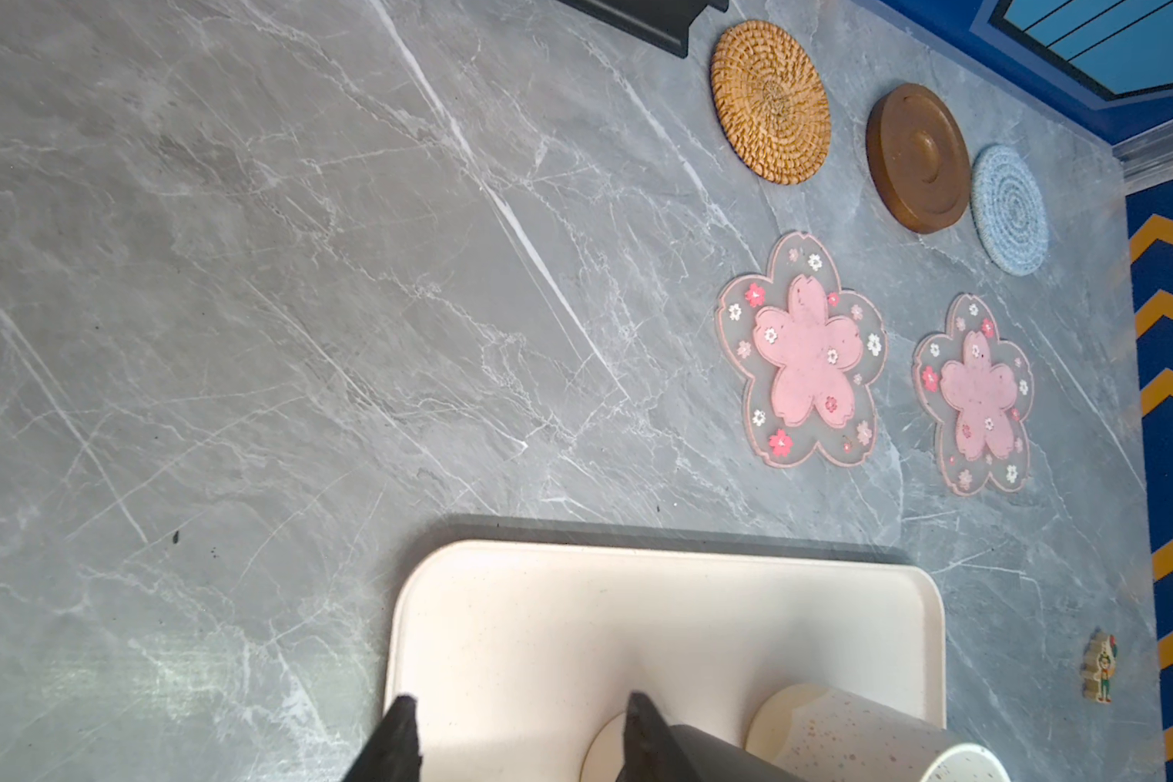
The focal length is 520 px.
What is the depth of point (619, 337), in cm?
30.1
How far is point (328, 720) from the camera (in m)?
0.228
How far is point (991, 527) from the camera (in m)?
0.416
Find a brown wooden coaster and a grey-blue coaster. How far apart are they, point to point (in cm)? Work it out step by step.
Brown wooden coaster: at (913, 138), depth ≈ 40.8 cm
Grey-blue coaster: at (1010, 218), depth ≈ 45.2 cm
Difference in the image plane ≈ 12.7 cm
Depth difference = 45.2 − 40.8 = 4.4 cm
Total distance = √(difference in the image plane² + depth difference²) = √(12.7² + 4.4²) = 13.4 cm
